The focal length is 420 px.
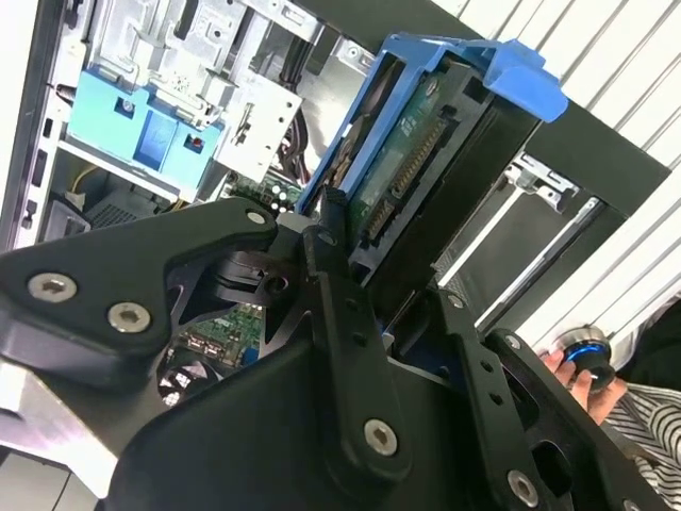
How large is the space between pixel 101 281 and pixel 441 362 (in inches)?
2.97

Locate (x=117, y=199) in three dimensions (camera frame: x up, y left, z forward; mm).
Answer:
(54, 221, 420)

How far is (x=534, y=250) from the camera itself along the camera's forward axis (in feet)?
0.993

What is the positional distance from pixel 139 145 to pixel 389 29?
0.161 meters

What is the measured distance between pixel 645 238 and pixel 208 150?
19.02 inches

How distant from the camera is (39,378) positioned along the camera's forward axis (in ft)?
0.203

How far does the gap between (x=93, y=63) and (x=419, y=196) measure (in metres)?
0.225

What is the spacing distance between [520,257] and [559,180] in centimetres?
7.3

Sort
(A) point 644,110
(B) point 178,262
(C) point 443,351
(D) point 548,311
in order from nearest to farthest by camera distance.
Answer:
(B) point 178,262, (C) point 443,351, (A) point 644,110, (D) point 548,311

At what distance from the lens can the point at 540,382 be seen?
0.105 m

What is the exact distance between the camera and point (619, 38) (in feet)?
1.229

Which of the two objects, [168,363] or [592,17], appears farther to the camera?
[168,363]

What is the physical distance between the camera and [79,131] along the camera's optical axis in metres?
0.250

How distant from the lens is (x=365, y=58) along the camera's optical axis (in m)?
0.230

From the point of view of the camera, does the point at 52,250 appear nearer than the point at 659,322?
Yes

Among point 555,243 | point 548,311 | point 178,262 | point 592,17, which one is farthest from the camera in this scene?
point 548,311

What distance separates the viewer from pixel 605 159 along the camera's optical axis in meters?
0.252

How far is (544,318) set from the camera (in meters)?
0.534

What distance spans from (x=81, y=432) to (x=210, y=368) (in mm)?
443

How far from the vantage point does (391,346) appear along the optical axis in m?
0.126

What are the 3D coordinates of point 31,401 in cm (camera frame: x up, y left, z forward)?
(-2.3, 4.7, 6.4)

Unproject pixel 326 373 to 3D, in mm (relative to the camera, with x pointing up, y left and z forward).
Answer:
(-21, 2, 73)

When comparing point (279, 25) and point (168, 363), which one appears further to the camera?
point (168, 363)
